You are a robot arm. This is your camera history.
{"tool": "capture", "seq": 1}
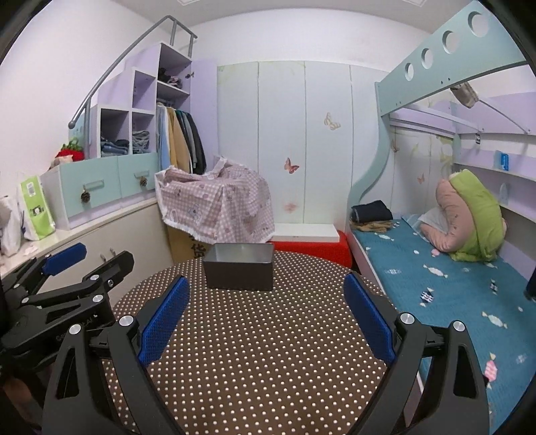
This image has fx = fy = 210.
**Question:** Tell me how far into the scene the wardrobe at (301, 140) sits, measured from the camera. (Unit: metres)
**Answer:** Approx. 1.62 meters

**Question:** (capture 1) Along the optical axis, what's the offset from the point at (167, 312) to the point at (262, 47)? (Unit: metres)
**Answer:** Approx. 1.29 meters

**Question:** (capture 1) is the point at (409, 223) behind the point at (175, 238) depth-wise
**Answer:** Yes

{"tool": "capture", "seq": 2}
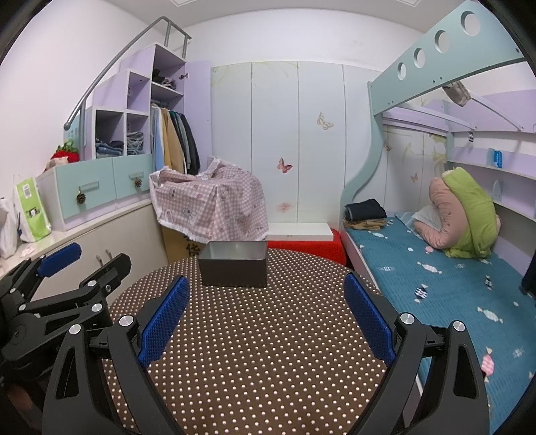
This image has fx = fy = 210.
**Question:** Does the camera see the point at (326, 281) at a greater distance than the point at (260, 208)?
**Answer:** No

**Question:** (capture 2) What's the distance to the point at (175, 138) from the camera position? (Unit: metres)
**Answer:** Approx. 1.34 meters

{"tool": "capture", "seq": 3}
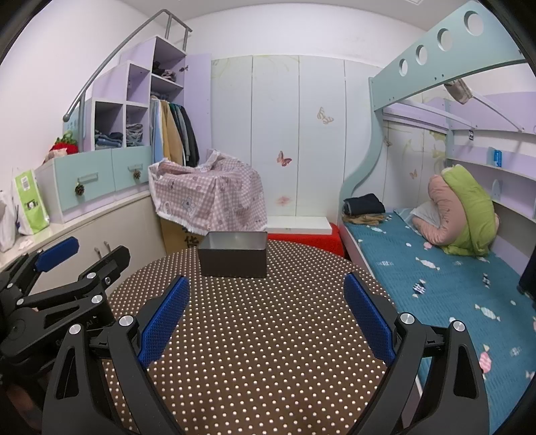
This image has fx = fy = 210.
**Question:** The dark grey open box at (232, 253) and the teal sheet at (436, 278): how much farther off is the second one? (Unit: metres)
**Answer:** Approx. 0.35 meters

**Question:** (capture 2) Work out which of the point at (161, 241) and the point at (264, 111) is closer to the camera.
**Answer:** The point at (161, 241)

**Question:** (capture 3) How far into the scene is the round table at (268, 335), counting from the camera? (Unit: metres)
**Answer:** Approx. 0.28 meters

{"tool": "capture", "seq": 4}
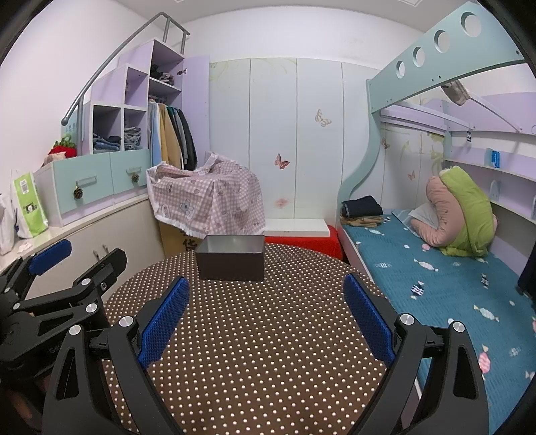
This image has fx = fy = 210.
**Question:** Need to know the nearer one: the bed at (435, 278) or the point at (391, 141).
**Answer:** The bed at (435, 278)

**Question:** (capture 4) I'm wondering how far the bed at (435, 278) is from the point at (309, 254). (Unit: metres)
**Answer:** Approx. 0.83 meters

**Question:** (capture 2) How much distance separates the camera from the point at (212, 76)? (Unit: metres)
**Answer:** Approx. 1.52 meters

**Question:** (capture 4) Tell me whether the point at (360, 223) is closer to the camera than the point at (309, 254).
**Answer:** No

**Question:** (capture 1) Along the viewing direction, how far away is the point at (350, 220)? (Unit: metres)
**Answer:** Approx. 1.60 meters

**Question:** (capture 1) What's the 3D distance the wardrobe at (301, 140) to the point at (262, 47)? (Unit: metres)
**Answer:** Approx. 0.99 meters

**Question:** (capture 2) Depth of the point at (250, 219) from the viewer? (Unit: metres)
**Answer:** Approx. 1.48 meters

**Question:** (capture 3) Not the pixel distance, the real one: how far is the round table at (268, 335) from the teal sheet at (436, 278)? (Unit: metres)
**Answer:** Approx. 1.00 meters

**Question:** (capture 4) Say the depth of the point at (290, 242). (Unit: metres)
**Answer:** Approx. 1.56 meters

